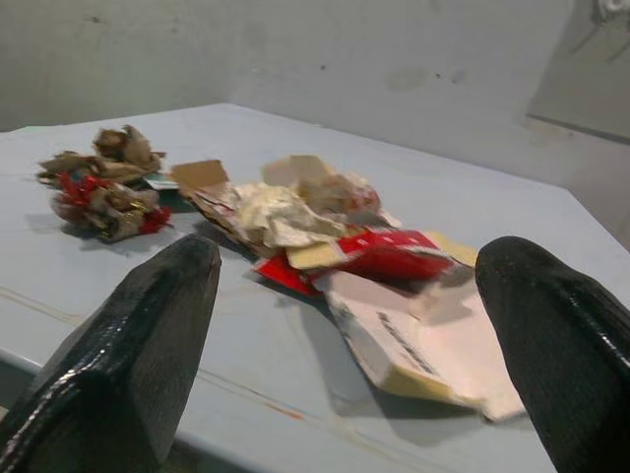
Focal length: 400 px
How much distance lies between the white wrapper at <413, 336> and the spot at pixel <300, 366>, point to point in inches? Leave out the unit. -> 3.2
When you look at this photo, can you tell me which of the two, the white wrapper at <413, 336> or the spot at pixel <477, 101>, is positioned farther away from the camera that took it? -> spot at pixel <477, 101>
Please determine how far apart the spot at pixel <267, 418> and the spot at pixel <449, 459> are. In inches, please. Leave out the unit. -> 3.6
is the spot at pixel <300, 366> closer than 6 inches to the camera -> no
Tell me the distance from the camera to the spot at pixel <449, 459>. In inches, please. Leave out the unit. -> 7.7
